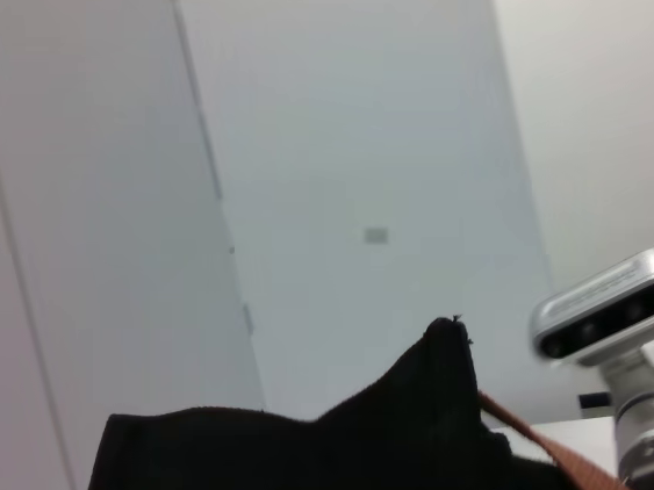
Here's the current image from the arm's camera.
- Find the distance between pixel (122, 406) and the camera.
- 713 millimeters
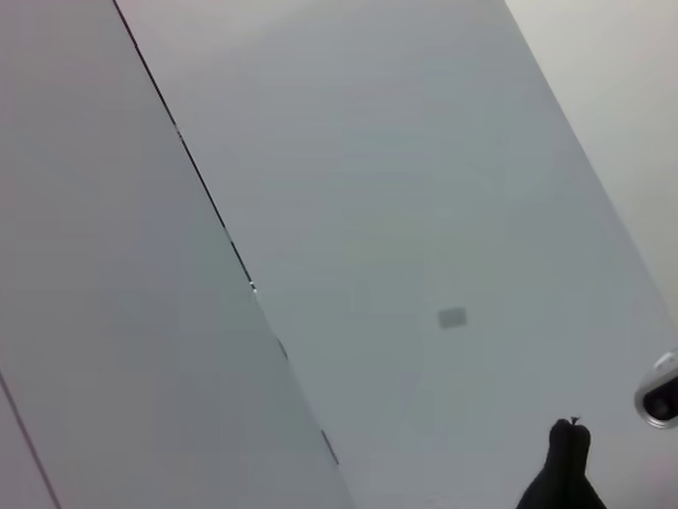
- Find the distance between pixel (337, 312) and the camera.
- 935 millimeters
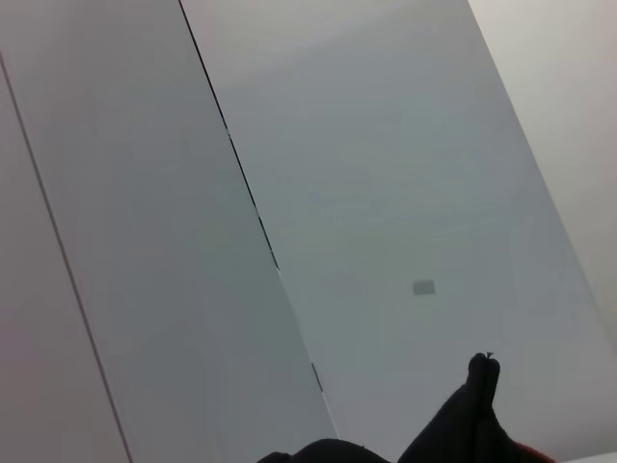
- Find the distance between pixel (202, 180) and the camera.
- 838 millimeters
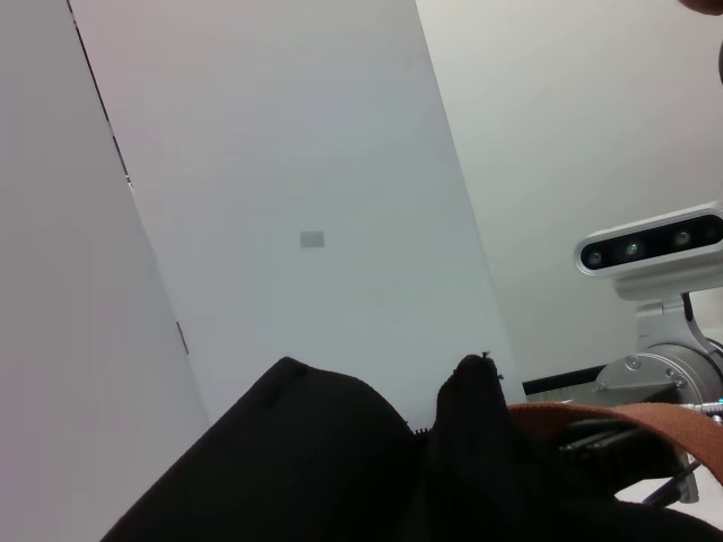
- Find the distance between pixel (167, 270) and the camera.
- 915 millimeters
